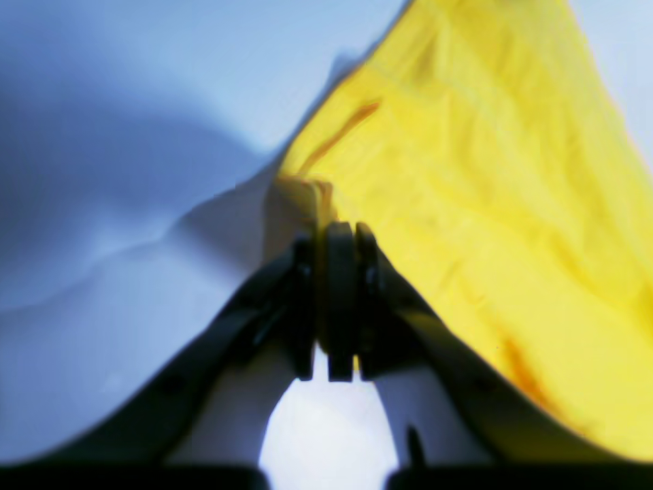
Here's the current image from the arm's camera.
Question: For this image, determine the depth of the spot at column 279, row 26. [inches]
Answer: 6.5 in

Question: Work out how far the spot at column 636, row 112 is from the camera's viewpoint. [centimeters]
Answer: 32.4 cm

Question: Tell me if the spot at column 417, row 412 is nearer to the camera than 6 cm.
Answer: No

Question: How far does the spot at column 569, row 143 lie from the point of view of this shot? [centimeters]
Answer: 24.8 cm

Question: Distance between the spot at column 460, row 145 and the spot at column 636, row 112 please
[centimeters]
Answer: 24.0 cm

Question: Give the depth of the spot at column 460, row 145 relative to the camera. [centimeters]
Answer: 20.7 cm

